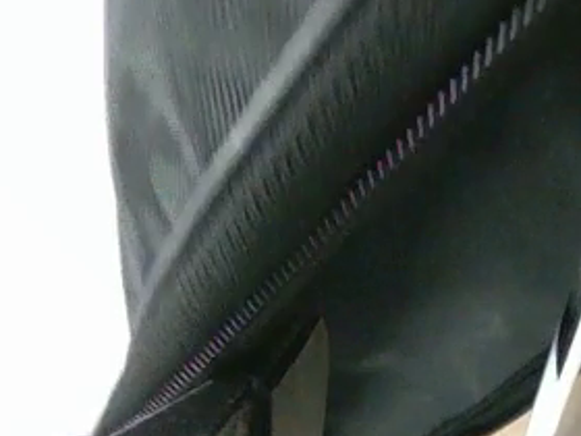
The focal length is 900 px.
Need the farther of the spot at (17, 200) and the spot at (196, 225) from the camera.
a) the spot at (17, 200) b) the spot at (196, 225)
a
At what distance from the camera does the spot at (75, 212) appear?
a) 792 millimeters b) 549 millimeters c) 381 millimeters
a
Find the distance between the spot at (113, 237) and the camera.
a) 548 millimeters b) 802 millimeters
b
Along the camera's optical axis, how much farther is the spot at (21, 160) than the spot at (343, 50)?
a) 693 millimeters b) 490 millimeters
a
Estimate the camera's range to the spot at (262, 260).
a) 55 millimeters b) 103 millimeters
b
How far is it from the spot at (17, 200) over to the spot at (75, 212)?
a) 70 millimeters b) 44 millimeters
b
